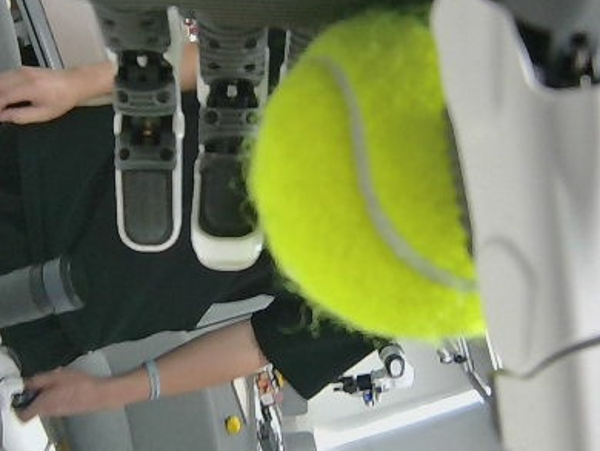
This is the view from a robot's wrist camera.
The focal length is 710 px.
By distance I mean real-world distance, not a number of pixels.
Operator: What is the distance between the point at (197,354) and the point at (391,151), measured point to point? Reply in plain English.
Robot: Around 49.7 inches, point to point.
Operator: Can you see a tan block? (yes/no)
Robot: No
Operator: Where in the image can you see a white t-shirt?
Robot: I can't tell, because I don't see any white t-shirt.
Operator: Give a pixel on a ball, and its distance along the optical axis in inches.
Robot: (366,182), 5.8 inches
